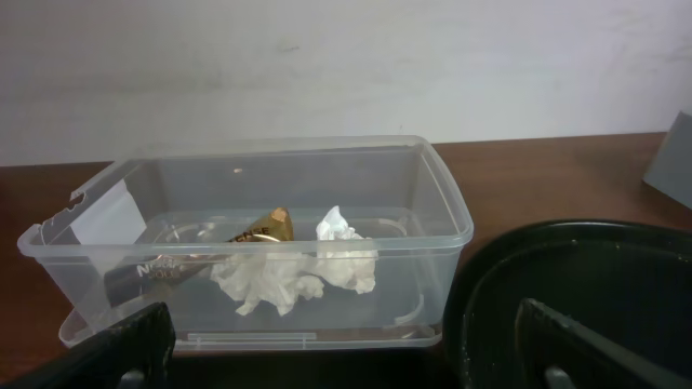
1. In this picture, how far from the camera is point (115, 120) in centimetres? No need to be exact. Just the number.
58
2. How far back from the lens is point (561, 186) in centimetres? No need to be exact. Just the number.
49
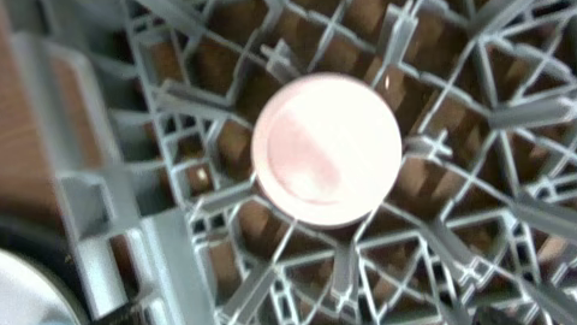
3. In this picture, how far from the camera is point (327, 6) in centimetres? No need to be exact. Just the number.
25
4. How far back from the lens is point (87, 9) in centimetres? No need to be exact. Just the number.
23
